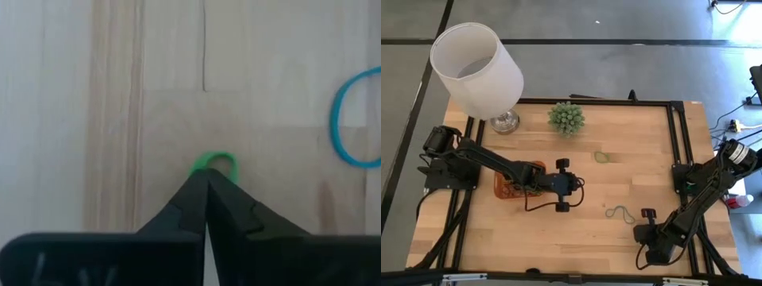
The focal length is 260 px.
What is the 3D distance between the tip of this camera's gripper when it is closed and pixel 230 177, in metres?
0.011

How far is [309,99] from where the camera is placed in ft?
0.340

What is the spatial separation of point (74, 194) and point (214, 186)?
0.059 meters

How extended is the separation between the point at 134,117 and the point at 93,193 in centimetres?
3.5

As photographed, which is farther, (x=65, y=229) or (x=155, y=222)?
(x=65, y=229)

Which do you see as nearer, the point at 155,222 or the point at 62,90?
the point at 155,222

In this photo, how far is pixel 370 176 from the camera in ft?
0.337

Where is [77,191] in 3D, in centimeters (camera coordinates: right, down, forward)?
(-4.7, 2.0, 10.5)

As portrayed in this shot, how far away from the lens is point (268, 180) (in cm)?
10.4

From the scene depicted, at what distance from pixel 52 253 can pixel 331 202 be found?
0.102m

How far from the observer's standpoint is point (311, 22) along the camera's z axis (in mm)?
104

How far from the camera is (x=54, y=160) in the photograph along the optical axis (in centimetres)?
10.6

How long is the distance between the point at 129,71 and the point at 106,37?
1.8cm

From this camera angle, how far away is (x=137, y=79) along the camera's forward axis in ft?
0.350

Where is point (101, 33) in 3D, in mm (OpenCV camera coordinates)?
(-37, -46, 107)

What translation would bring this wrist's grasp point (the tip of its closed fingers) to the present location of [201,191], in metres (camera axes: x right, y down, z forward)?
(-0.004, -0.003, -0.026)

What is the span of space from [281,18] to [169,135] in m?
0.065

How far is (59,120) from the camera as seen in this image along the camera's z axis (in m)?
0.107

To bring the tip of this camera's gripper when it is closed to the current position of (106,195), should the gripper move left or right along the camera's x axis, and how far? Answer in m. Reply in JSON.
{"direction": "left", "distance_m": 0.042}

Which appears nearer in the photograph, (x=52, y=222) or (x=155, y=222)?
(x=155, y=222)

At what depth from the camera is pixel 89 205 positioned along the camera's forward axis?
0.105m

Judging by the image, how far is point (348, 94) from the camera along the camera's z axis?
0.339 feet

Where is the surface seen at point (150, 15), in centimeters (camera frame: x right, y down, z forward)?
(-1.7, -5.3, 10.6)

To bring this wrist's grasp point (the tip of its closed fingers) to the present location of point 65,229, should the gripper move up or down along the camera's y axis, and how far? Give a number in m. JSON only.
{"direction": "down", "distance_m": 0.018}
